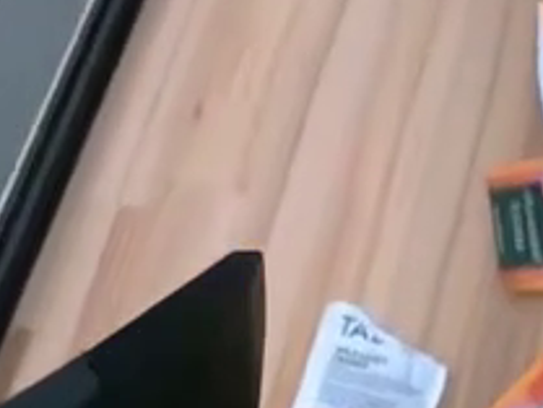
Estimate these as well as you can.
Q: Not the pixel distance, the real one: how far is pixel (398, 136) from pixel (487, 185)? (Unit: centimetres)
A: ~5.5 cm
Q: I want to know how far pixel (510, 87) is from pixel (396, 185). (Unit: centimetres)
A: Looks like 7.8 cm.
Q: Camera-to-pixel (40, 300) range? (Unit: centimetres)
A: Its depth is about 47.4 cm.
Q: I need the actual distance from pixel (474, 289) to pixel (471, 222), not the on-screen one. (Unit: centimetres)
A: About 3.4 cm.
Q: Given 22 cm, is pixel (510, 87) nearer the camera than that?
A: No.
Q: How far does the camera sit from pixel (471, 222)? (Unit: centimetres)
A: Its depth is about 40.4 cm.
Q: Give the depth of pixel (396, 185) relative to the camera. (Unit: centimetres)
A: I'd say 42.5 cm.
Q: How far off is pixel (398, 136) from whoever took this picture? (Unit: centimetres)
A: About 43.4 cm.
